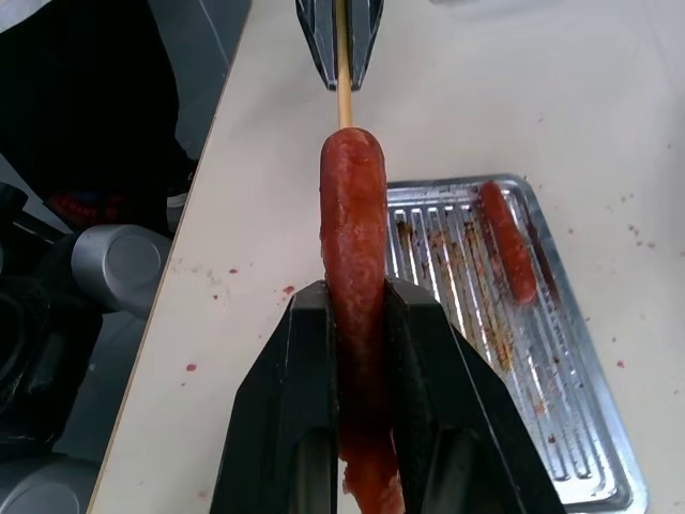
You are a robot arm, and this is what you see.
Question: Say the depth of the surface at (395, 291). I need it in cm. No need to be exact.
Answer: It's roughly 9 centimetres from the lens.

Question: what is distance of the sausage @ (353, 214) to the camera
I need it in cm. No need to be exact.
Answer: 9 centimetres.

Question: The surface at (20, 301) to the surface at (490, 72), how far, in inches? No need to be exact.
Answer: 18 inches or so.

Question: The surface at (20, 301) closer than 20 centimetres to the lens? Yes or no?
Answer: No

